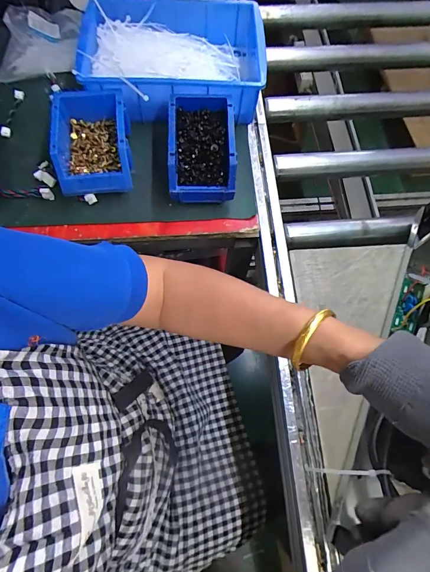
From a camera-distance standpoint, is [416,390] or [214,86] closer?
[416,390]

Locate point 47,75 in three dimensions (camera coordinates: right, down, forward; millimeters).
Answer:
(-309, -390, 609)

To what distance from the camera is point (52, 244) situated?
297 mm

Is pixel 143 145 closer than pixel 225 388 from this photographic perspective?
Yes

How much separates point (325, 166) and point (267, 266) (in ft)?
0.820

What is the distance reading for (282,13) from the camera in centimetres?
78.5

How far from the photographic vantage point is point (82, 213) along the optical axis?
543mm

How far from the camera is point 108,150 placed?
533mm

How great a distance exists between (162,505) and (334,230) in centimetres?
52.0

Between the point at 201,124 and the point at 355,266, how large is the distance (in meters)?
0.337

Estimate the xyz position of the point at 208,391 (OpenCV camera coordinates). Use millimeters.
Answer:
(-12, 209, 651)

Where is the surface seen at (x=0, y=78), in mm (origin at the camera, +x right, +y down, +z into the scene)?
(-390, -378, 601)

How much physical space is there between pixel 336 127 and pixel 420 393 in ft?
2.945

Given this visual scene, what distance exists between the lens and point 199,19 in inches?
23.16

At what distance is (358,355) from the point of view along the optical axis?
0.795 ft

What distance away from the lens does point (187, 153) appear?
0.521m

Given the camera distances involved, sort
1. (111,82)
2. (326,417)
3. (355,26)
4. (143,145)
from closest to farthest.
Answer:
(326,417) → (111,82) → (143,145) → (355,26)

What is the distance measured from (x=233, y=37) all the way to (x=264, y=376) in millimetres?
991

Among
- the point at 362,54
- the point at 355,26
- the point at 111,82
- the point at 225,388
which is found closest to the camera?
the point at 111,82

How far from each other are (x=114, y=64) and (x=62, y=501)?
598mm

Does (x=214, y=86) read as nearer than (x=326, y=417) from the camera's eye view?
No

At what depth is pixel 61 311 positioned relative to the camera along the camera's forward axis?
313 millimetres

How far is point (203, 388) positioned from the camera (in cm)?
64.9
